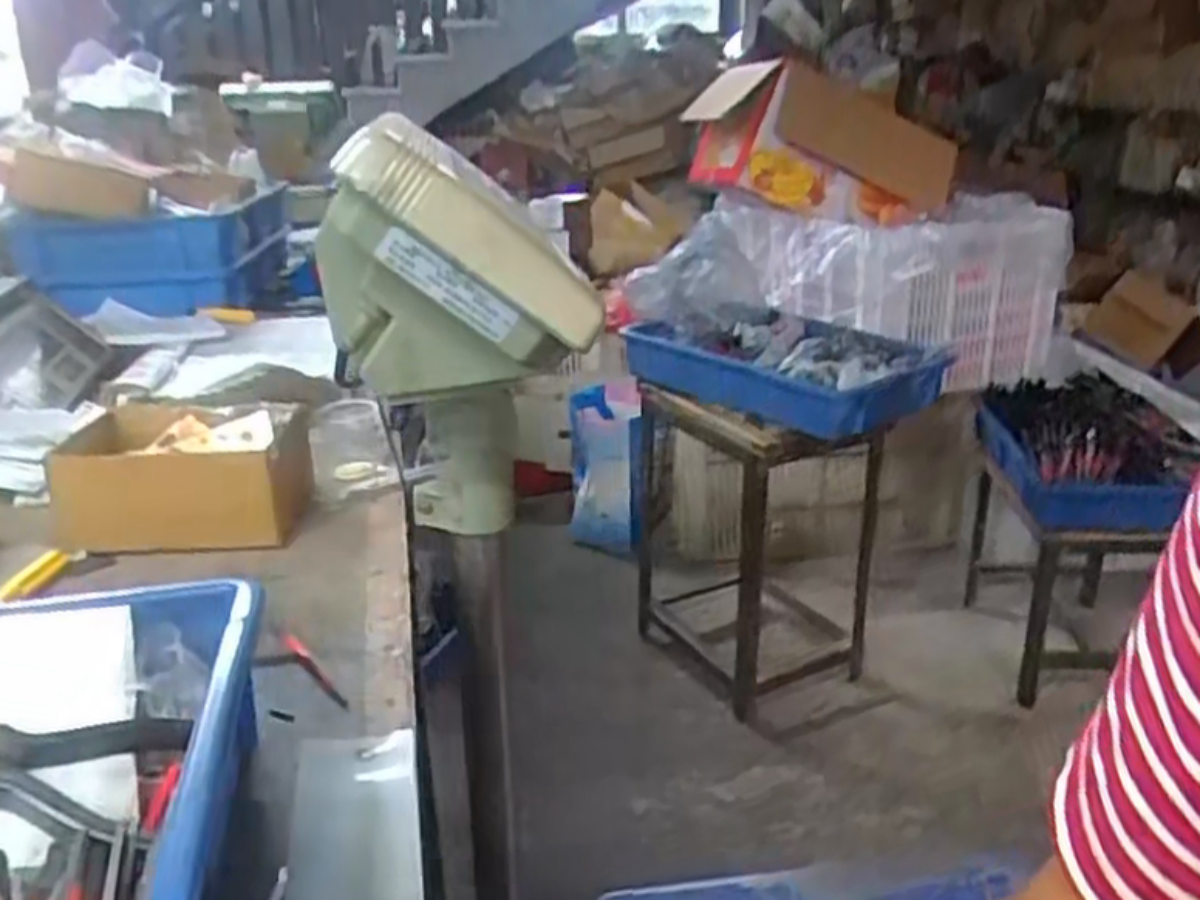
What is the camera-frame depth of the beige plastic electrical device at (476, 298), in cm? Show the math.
Edges: (339, 147), (511, 520)
True span across the line of sight: about 23.5 cm
Span in the image = sqrt((511 - 339)^2 + (520 - 147)^2) = 411 px
Focal length: about 1020 px
Distance from the camera = focal length * true span / span in the image = 1020 * 23.5 / 411 = 58.3 cm
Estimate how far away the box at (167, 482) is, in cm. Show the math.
Edges: (46, 477), (313, 477)
True span across the line of sight: about 18.8 cm
Span in the image = 313 - 46 = 267 px
Distance from the camera = focal length * true span / span in the image = 1020 * 18.8 / 267 = 71.8 cm
